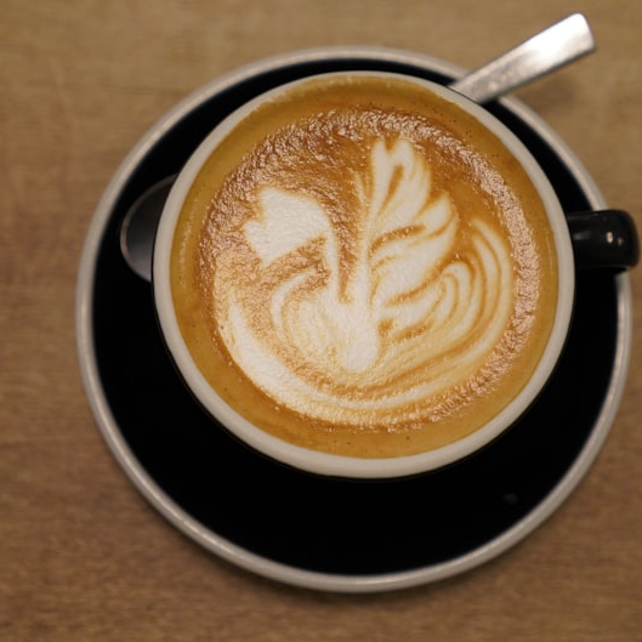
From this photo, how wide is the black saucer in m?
0.140 meters
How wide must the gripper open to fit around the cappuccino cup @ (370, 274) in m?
0.099 meters
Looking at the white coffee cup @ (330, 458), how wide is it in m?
0.097 meters
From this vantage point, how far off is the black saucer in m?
0.251 meters
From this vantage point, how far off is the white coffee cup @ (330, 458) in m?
0.216 meters
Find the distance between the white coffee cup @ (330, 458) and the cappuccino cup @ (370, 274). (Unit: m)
0.045 meters
